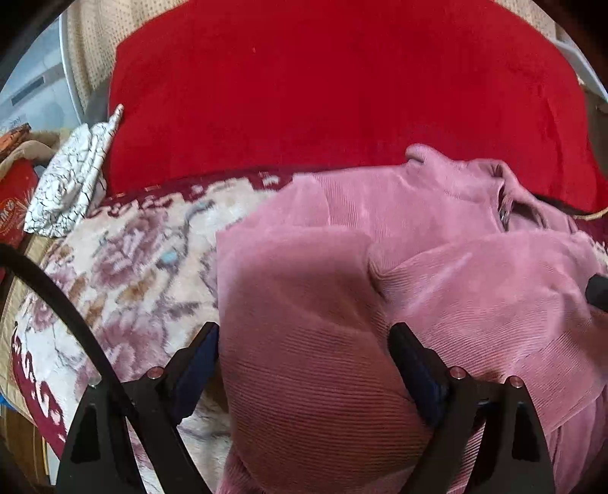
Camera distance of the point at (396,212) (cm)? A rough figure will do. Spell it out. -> Twenty centimetres.
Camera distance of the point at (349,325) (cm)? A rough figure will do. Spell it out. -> Eleven centimetres.
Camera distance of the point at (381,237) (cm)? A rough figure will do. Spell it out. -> Eighteen centimetres.
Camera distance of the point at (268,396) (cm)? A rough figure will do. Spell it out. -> Nine centimetres.
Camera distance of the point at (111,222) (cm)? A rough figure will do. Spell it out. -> Twenty-nine centimetres.
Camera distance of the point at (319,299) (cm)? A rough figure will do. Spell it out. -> Eleven centimetres.
